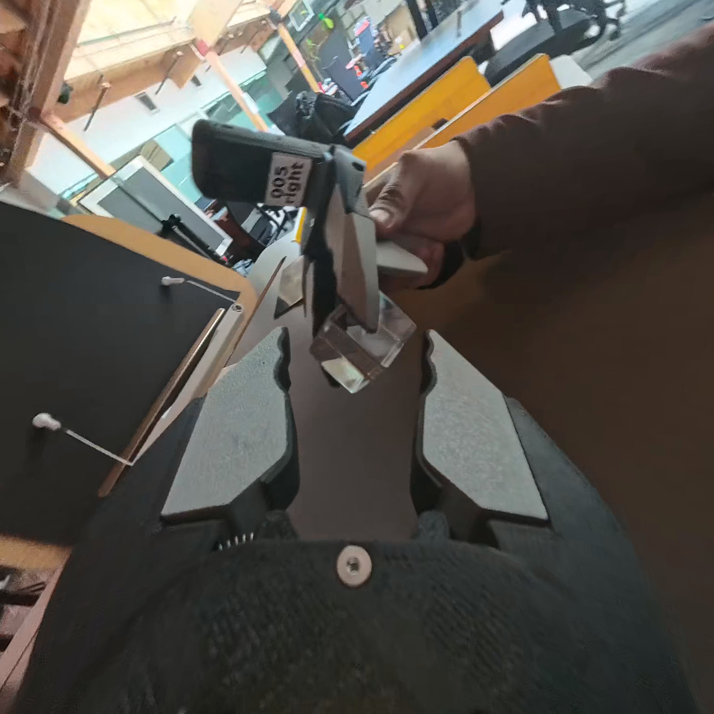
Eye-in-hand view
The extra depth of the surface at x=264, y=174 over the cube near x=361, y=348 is 6.7 centimetres.
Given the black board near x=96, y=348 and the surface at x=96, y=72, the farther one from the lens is the surface at x=96, y=72.
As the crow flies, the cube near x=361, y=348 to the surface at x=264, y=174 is 15.7 centimetres.
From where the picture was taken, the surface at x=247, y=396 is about 9.1 centimetres away.
